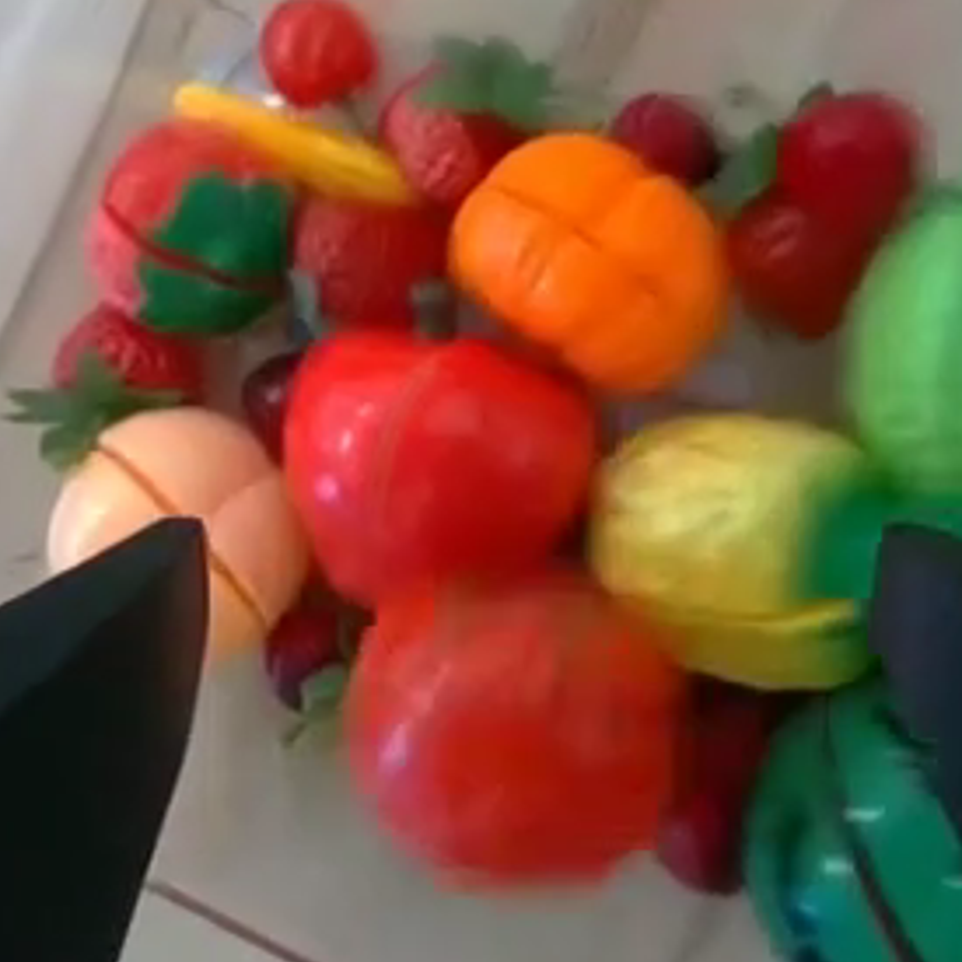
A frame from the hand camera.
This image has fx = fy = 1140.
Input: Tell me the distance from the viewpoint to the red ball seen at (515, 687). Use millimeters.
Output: 184
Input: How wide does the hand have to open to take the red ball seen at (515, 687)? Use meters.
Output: 0.056
